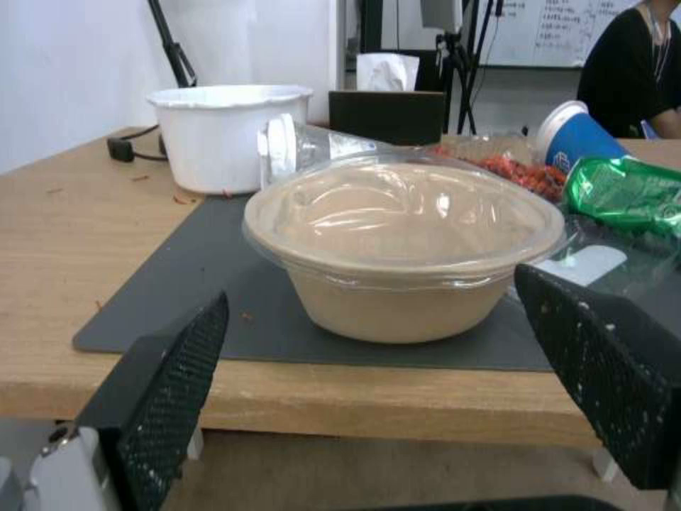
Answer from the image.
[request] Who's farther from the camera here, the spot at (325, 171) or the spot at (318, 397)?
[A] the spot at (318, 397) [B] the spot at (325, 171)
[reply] B
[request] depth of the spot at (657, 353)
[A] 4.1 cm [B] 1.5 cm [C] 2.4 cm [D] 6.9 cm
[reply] D
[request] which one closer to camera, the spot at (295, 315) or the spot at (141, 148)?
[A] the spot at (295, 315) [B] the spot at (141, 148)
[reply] A
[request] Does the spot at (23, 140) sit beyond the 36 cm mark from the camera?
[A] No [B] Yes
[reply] B
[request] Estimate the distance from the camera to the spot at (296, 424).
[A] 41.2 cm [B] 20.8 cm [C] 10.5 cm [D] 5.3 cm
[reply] B
